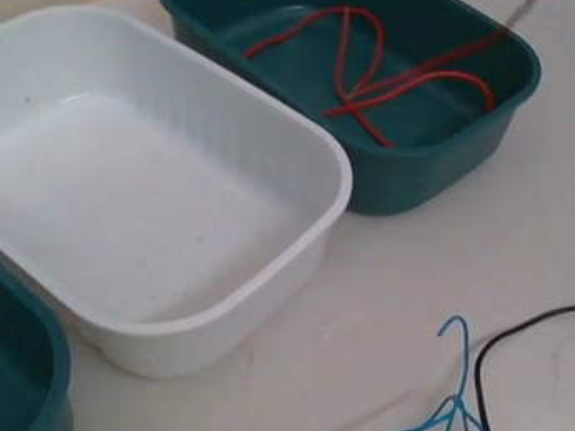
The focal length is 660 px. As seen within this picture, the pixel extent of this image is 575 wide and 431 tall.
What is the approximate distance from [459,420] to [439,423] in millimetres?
10

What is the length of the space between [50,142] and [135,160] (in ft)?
0.19

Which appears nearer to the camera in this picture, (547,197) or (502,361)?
(502,361)

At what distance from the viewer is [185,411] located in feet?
1.03

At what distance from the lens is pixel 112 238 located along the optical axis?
0.38 meters

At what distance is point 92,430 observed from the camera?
30.5 centimetres

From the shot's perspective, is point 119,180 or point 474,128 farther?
point 119,180

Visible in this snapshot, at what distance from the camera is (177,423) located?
30.9cm

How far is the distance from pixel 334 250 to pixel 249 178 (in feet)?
0.23

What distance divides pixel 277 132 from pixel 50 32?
0.17 meters

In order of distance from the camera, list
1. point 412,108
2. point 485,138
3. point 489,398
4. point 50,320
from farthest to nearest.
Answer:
point 412,108, point 485,138, point 489,398, point 50,320

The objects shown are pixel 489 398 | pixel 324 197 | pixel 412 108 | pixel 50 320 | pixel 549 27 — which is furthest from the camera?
pixel 549 27

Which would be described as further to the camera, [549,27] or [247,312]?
[549,27]

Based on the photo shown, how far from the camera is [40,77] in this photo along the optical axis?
0.44 metres

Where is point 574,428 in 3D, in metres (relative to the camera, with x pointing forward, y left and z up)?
(0.313, -0.144, -0.107)

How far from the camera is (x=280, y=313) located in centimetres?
35.4

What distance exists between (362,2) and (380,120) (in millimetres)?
110

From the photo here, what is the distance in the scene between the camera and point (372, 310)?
35.8cm

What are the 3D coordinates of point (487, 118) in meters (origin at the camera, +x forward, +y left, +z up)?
(0.381, -0.116, 0.056)

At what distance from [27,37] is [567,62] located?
0.40 m

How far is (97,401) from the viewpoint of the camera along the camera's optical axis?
0.32 m

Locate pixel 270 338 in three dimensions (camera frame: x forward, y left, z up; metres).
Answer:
(0.343, 0.009, -0.065)

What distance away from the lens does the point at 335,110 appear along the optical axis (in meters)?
0.47
